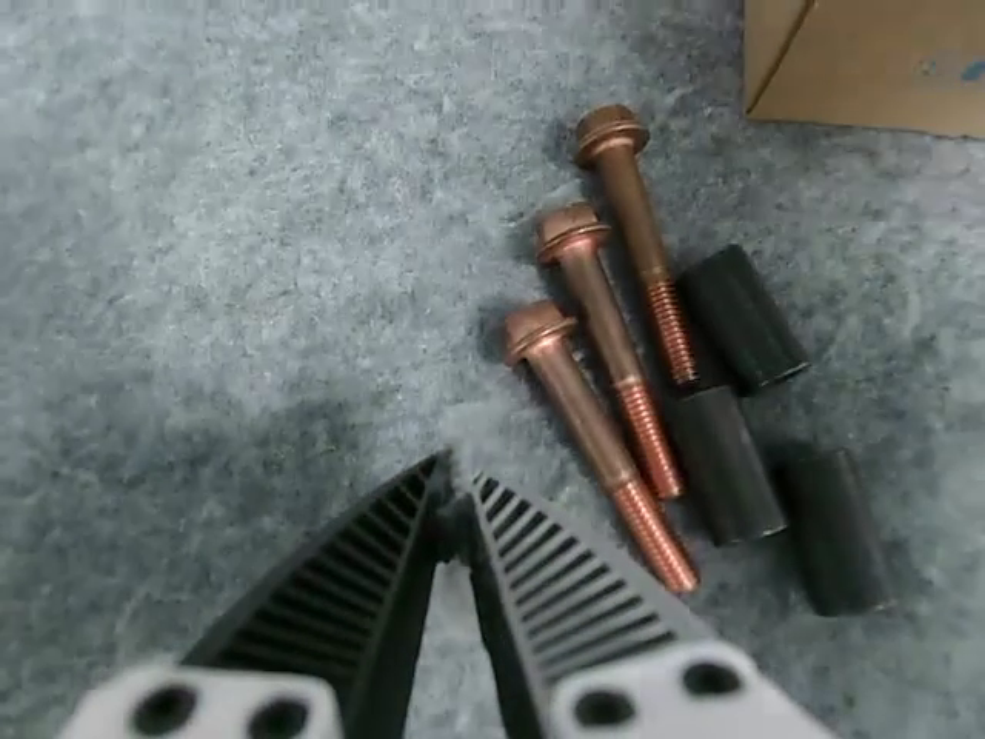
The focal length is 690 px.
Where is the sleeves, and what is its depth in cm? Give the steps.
Position in the image: (742, 321)
Edges: (702, 261), (775, 384)
Span in the image = √((775 − 702)² + (384 − 261)²) = 143 px
Real span ≈ 3.3 cm
Depth = focal length × real span ÷ span in the image = 690 × 3.3 ÷ 143 = 15.9 cm
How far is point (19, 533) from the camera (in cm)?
16.1
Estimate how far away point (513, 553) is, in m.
0.10
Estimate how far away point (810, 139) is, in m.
0.19
